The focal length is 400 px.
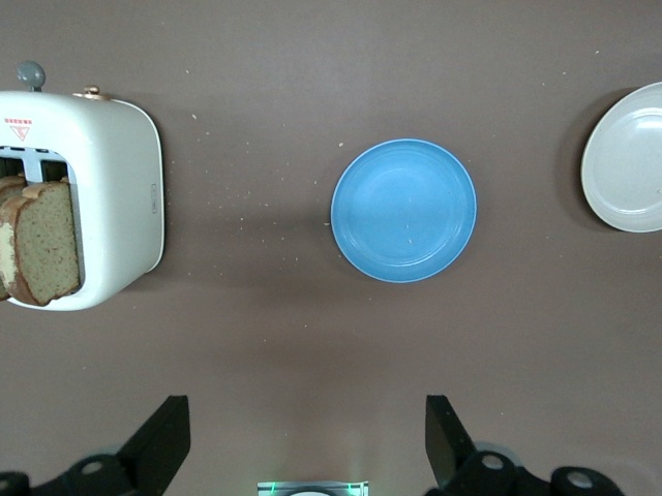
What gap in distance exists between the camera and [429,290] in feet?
1.988

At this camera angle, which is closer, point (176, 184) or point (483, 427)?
point (176, 184)

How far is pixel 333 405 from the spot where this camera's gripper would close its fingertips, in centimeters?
53.2

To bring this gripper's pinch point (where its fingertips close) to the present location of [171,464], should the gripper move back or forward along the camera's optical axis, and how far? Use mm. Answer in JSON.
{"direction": "back", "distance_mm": 31}

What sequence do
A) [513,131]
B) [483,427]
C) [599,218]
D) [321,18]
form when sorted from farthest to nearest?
[483,427], [599,218], [513,131], [321,18]

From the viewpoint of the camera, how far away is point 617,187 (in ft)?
1.828

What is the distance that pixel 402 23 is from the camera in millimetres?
501

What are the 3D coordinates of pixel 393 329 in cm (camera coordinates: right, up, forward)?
(9.2, -11.9, 62.3)

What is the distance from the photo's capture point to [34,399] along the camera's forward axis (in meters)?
0.645

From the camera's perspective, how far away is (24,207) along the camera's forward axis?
33.9 centimetres

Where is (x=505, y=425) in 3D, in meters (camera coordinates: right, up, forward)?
(0.291, -0.295, 0.679)

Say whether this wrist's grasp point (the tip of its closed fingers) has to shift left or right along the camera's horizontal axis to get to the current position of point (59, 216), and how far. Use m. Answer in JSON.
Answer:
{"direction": "left", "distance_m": 0.255}

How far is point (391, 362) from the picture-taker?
0.640m

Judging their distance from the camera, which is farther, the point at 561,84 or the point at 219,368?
the point at 219,368

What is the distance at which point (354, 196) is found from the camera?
55.4 cm

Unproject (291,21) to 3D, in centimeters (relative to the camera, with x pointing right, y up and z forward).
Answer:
(-5.4, 29.0, 49.8)

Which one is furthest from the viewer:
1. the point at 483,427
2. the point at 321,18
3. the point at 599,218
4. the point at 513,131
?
the point at 483,427

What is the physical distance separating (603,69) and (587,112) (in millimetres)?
54

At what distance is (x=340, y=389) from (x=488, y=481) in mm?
581

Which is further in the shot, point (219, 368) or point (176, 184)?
point (219, 368)

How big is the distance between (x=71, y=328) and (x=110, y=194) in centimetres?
31.7

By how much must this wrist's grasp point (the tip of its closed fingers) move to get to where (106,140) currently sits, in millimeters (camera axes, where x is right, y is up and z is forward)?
(-220, 176, 237)

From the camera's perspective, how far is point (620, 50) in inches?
20.29

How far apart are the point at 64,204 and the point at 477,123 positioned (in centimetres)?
49.7

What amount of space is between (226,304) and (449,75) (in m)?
0.449

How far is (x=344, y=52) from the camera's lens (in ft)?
1.672

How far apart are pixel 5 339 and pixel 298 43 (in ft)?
2.033
